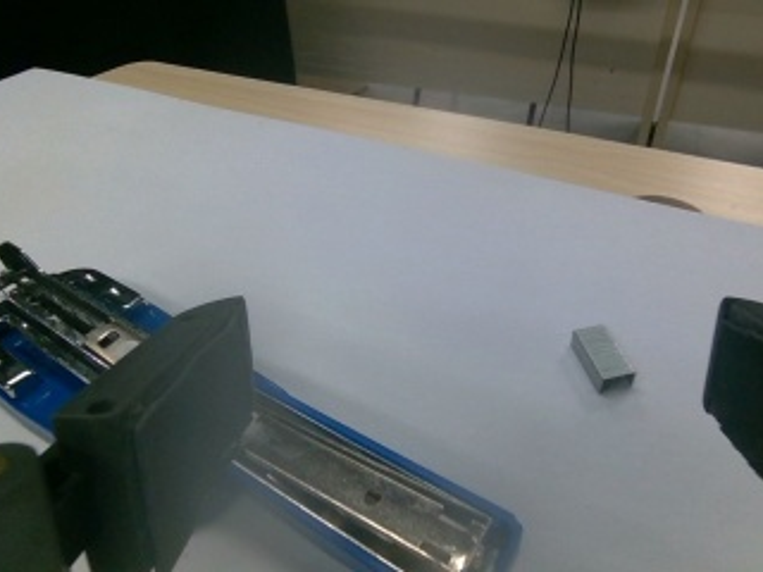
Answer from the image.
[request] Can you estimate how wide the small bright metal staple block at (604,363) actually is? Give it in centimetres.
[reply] 1.3 cm
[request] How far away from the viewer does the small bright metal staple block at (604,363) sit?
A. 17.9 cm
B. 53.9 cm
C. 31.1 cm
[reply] A. 17.9 cm
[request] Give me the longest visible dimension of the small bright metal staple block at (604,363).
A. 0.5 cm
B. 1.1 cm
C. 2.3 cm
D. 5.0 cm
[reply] C. 2.3 cm
